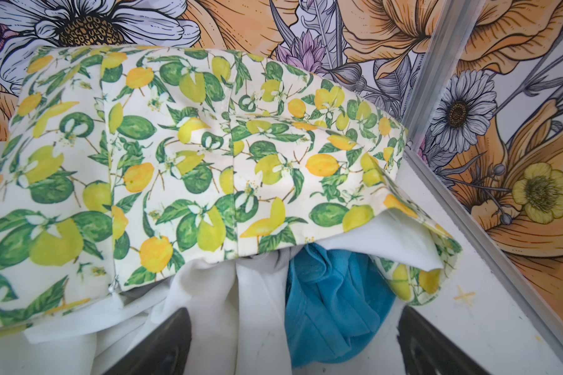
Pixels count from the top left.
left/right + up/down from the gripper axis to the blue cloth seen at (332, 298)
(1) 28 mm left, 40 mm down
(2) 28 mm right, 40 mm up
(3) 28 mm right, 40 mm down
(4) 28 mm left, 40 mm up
3
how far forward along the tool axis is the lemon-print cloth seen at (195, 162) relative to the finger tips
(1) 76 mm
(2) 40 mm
1
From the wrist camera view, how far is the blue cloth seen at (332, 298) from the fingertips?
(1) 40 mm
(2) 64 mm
2
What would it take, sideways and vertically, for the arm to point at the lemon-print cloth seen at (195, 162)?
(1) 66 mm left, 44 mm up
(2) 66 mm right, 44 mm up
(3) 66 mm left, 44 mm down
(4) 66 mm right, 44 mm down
1
